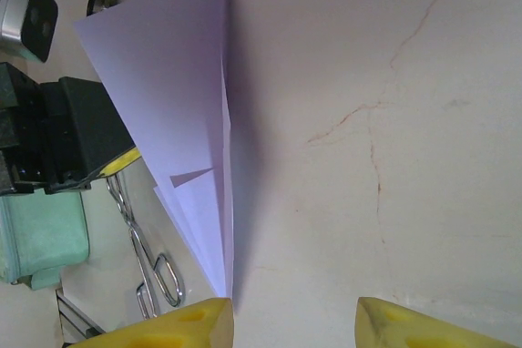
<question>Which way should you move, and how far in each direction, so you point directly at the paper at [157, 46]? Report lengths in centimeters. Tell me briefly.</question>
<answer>7.4 centimeters left and 5.4 centimeters up should do it.</answer>
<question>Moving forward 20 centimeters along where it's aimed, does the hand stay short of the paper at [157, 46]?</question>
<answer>No.</answer>
